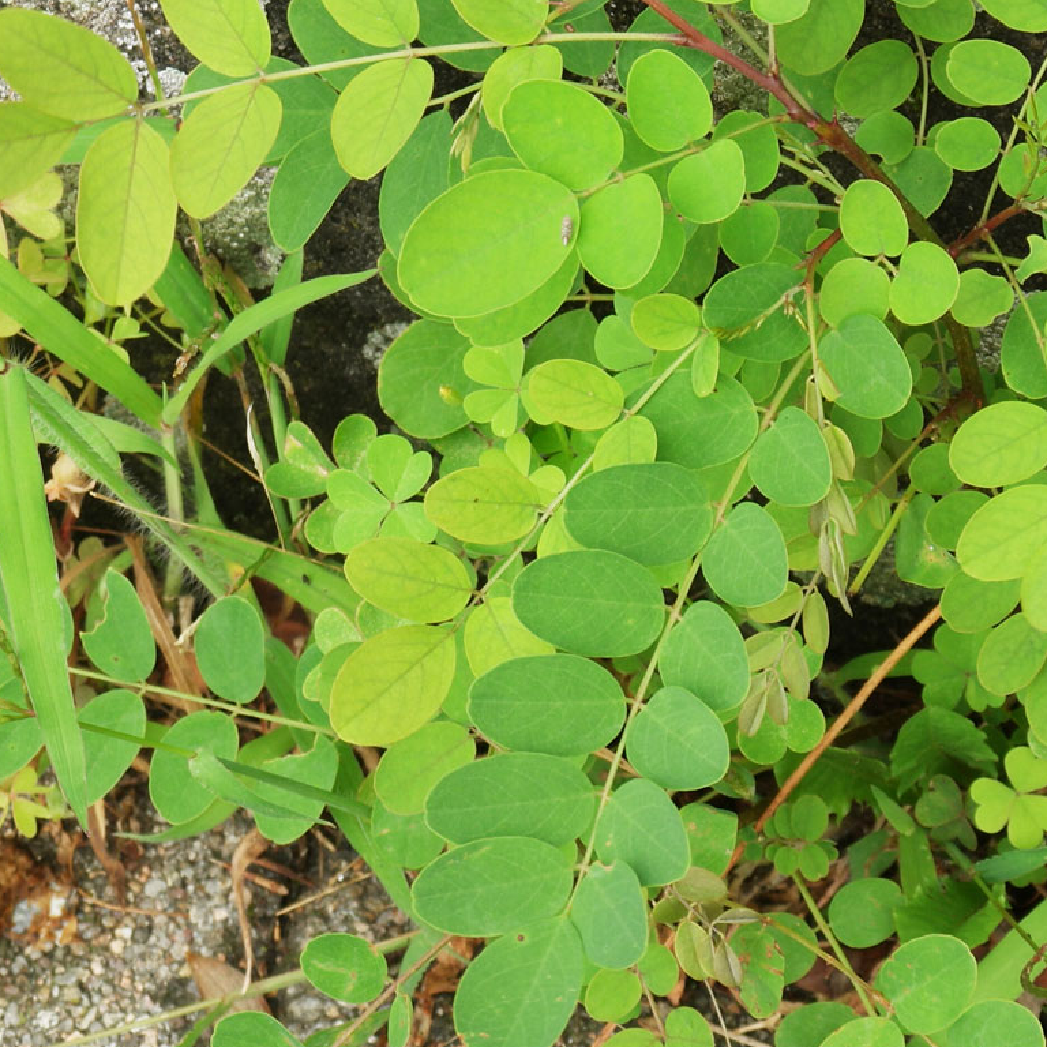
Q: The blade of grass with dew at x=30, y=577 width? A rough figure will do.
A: 7 mm
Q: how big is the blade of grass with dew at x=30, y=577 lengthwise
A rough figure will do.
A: 55 mm
